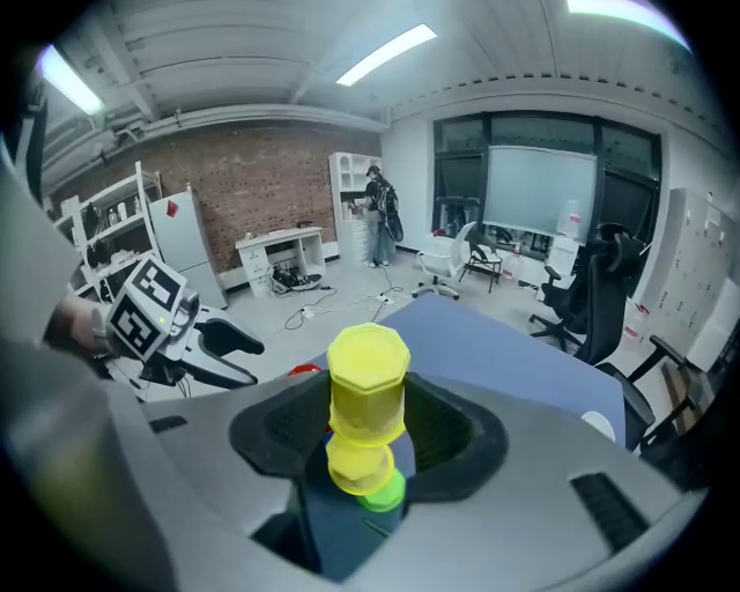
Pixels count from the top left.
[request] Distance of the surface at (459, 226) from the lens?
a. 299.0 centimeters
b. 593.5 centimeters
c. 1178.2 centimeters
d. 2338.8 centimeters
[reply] a
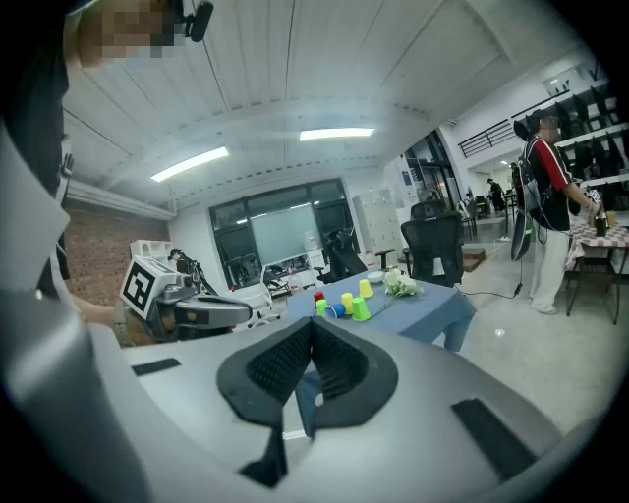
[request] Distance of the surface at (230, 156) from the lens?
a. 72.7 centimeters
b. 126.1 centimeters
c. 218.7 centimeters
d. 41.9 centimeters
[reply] c
